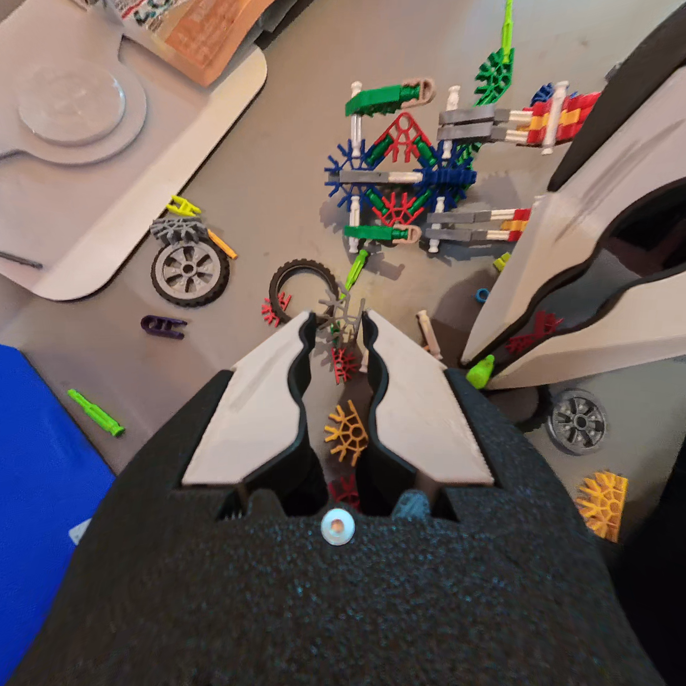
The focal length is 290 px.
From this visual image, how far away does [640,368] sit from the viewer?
0.640 feet

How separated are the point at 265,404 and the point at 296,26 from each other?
294 millimetres

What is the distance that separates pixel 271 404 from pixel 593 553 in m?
0.07

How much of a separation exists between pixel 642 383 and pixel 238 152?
31.6 centimetres

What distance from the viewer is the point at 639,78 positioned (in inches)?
3.30

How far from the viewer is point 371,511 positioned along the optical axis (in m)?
0.16

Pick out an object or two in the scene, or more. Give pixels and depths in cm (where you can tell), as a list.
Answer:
- darker bare hub [579, 421]: 18.4 cm
- flat grey plastic snowflake-shaped connector [341, 310]: 18.6 cm
- loose black rubber tyre ring [293, 265]
- blue plastic bin [37, 482]: 11.6 cm
- grey counter [259, 167]: 19.9 cm

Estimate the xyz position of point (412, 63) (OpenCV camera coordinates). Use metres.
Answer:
(0.054, -0.216, 0.222)

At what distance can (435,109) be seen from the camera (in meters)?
0.22

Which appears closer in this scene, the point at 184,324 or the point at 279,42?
the point at 184,324

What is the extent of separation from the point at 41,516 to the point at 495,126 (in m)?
0.27

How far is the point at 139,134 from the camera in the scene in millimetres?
192

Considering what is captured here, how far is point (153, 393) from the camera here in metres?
0.17

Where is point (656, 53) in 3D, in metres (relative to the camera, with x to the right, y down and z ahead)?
(0.089, -0.083, 0.082)

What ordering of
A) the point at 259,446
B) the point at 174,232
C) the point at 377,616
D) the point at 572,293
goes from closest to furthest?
the point at 377,616 < the point at 259,446 < the point at 174,232 < the point at 572,293

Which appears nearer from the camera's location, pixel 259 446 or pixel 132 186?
pixel 259 446

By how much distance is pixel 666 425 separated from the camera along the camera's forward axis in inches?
7.47

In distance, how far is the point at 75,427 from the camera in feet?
0.52
